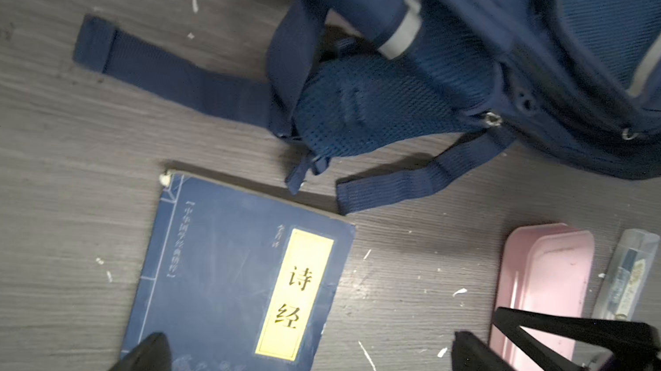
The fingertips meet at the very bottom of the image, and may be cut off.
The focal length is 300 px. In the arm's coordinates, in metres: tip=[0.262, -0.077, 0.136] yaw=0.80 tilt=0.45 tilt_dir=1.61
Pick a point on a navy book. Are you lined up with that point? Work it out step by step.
Navy book: pixel (235, 319)
Spot straight below the gripper: (253, 246)
Error right in the image: about -0.013 m
Error up in the image: about -0.046 m
Image right, in the arm's axes = (cos(yaw), sin(yaw)) = (cos(0.80), sin(0.80)) = (0.697, 0.717)
Image up, in the arm's axes = (-sin(yaw), cos(yaw)) = (-0.717, 0.697)
Move = error right * image right + error up * image up = -0.013 * (0.697, 0.717) + (-0.046) * (-0.717, 0.697) = (0.024, -0.041) m
Goal = tip + move = (0.262, -0.077) + (0.024, -0.041) = (0.286, -0.118) m
Length of the move = sqrt(0.024^2 + (-0.041)^2) = 0.048 m
Lined up (within 0.02 m)? 0.048 >= 0.02, so no
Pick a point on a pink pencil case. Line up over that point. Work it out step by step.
Pink pencil case: pixel (541, 287)
Spot straight below the gripper: (253, 246)
Error right in the image: about 0.252 m
Error up in the image: about -0.059 m
Image right, in the arm's axes = (cos(yaw), sin(yaw)) = (cos(0.80), sin(0.80)) = (0.697, 0.717)
Image up, in the arm's axes = (-sin(yaw), cos(yaw)) = (-0.717, 0.697)
Move = error right * image right + error up * image up = 0.252 * (0.697, 0.717) + (-0.059) * (-0.717, 0.697) = (0.218, 0.140) m
Goal = tip + move = (0.262, -0.077) + (0.218, 0.140) = (0.480, 0.063) m
Length of the move = sqrt(0.218^2 + 0.140^2) = 0.259 m
Lined up before moving (within 0.02 m)? 0.259 >= 0.02, so no
